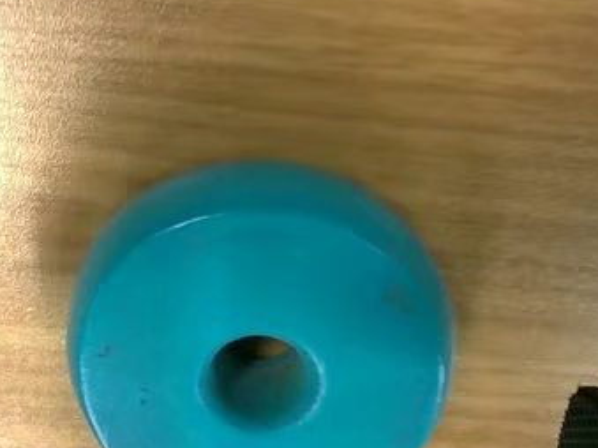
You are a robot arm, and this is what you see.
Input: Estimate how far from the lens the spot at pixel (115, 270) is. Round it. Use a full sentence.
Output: The camera is separated from the spot at pixel (115, 270) by 10 centimetres.
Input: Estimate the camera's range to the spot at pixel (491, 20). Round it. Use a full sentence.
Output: The camera is separated from the spot at pixel (491, 20) by 11 centimetres.
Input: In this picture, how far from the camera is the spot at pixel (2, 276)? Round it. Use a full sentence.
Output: The spot at pixel (2, 276) has a depth from the camera of 12 centimetres.
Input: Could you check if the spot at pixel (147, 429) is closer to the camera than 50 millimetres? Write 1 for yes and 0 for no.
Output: 0
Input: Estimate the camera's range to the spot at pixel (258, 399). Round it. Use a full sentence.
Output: The camera is separated from the spot at pixel (258, 399) by 11 centimetres.
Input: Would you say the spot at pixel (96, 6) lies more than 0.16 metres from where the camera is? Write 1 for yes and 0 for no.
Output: 0
